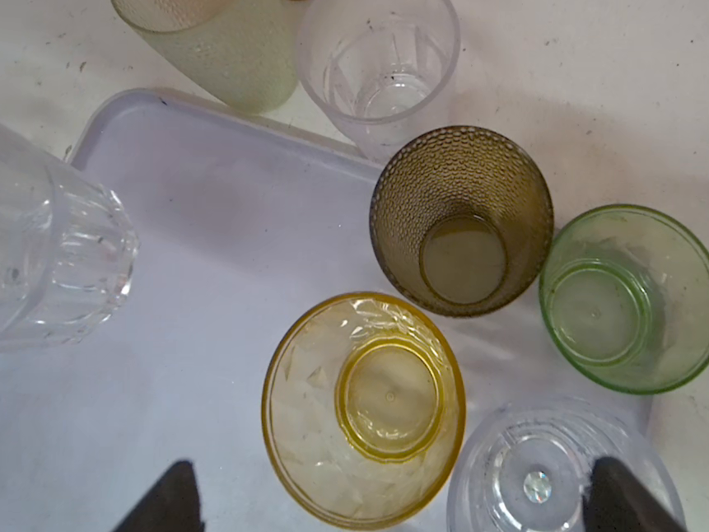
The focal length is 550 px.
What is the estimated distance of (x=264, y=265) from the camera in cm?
34.9

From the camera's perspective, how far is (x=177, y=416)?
0.34m

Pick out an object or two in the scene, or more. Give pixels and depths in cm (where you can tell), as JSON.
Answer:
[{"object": "tall pale green tumbler", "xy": [207, 8]}, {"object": "wide clear glass", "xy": [541, 504]}, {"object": "amber-yellow tumbler", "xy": [366, 409], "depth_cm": 32.0}]

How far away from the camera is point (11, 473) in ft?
1.18

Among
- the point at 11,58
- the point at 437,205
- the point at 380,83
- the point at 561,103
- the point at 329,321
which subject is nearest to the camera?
the point at 329,321

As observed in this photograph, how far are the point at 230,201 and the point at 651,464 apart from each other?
264mm

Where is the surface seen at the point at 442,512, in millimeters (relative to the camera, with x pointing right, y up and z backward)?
(46, -116, -307)

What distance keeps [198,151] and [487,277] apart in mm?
203

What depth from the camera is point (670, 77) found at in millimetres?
318

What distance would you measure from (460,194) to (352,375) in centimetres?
11.2

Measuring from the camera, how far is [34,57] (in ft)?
1.37

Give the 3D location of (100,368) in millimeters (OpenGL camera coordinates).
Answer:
(-154, -55, -360)

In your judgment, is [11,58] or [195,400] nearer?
[195,400]

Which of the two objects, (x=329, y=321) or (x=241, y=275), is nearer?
(x=329, y=321)

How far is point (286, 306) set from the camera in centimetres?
34.2

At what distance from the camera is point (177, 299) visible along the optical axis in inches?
14.05

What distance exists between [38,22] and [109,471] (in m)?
0.31

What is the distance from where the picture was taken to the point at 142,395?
0.35 metres
